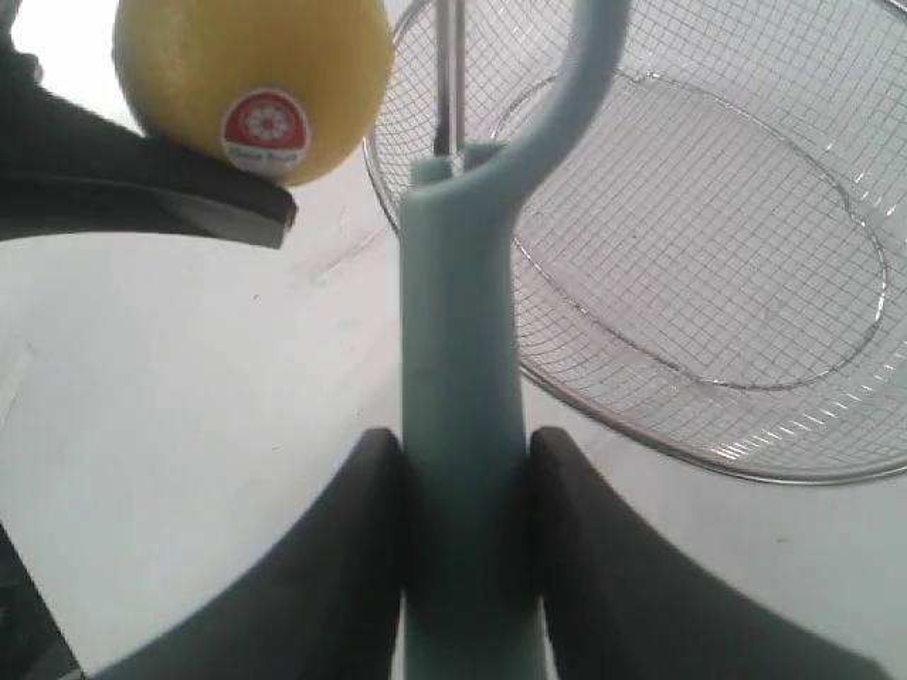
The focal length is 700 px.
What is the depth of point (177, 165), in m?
0.13
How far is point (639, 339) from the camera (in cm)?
31.7
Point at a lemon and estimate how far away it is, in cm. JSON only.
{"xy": [269, 85], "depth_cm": 12.2}
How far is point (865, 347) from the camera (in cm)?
29.1
